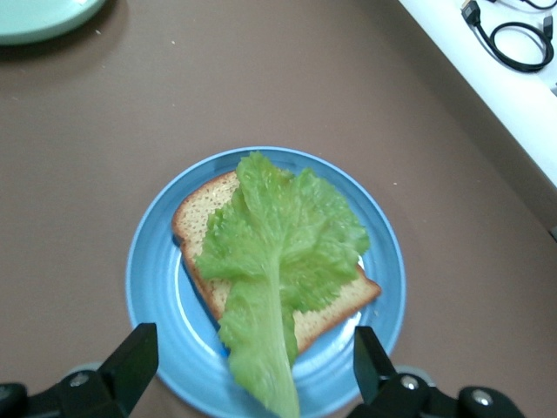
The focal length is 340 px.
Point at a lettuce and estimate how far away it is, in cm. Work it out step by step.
Position in the image: (287, 241)
Edge pixels: (201, 253), (325, 305)
Apparent size = sqrt((325 - 201)^2 + (305 - 253)^2) = 134 px
Physical size ≈ 9.0 cm
Depth = focal length * physical size / apparent size = 340 * 9.0 / 134 = 22.8 cm
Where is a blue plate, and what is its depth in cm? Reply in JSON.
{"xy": [161, 295], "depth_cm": 23.1}
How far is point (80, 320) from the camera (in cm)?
22.7
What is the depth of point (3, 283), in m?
0.23
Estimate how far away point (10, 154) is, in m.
0.27
